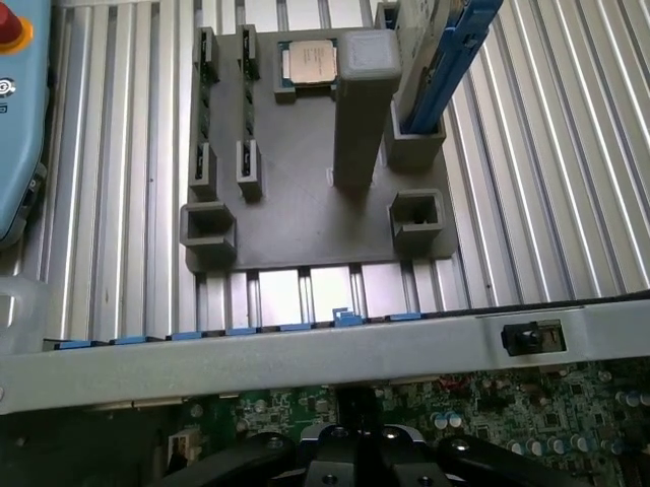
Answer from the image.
Input: Which lies at the greater depth: point (420, 423) or the grey fixture tray near (306, 217)? Answer in a sentence.
Output: Of point (420, 423) and the grey fixture tray near (306, 217), the one with the larger depth is the grey fixture tray near (306, 217).
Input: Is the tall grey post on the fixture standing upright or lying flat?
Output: The tall grey post is standing upright.
Input: How far does point (317, 158) lie from the point of view of this shot (centimeters)? Tell me briefly.
Output: The camera sees point (317, 158) at a depth of 32.7 cm.
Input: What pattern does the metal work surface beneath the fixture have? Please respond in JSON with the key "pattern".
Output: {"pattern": "parallel grooves"}
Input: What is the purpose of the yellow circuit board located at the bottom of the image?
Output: The circuit board at the bottom of the image is green rather than yellow, and its specific purpose cannot be determined from the photo.
